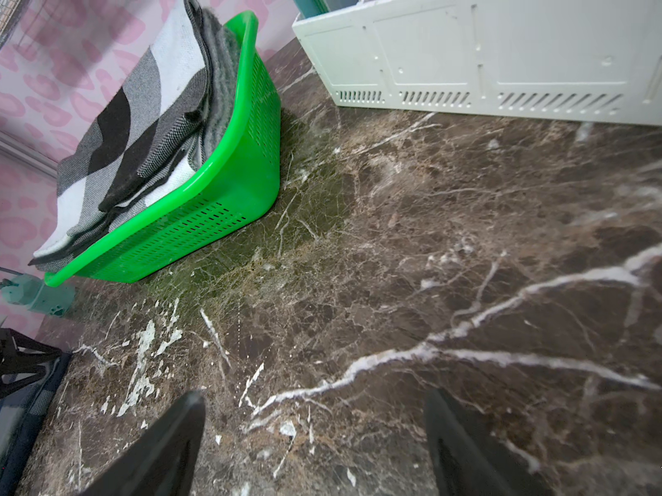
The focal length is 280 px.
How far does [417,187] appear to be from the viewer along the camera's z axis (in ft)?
0.740

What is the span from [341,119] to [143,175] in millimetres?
209

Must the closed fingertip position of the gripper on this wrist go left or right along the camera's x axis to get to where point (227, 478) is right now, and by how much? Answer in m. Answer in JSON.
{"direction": "left", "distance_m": 0.072}

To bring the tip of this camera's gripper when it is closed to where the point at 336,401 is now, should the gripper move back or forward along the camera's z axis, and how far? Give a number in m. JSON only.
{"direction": "forward", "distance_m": 0.095}

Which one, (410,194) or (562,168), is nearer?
(562,168)

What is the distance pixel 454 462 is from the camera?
3.30 inches

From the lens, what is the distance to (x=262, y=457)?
0.652 ft

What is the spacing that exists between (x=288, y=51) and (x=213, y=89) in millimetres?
236

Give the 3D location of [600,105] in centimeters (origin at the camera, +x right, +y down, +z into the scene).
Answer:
(15.3, -7.6, 17.1)

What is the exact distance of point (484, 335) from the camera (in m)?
0.164

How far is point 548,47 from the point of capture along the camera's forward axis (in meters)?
0.160

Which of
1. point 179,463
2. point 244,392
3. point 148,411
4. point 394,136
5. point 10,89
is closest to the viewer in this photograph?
point 179,463

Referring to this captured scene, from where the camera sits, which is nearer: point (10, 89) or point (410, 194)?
point (410, 194)

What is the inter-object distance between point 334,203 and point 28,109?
2.588 ft

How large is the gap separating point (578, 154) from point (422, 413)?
0.560 feet

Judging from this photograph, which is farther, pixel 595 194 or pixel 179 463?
pixel 595 194

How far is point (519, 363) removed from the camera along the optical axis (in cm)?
15.2

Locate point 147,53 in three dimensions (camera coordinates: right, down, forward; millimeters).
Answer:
(-234, -230, 335)

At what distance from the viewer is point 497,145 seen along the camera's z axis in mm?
206

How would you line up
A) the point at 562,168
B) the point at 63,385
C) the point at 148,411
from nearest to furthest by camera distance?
the point at 562,168 → the point at 148,411 → the point at 63,385

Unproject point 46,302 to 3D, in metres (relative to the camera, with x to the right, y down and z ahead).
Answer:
(-0.553, 0.099, 0.497)

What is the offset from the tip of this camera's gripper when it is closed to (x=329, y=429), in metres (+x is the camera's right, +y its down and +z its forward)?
(0.005, 0.061, 0.090)

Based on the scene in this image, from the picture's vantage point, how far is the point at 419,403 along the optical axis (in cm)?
16.6

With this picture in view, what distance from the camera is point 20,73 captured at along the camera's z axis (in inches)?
20.23

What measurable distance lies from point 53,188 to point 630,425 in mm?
1062

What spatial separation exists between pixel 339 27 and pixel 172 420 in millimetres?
265

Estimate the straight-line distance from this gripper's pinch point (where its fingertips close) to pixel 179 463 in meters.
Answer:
0.044
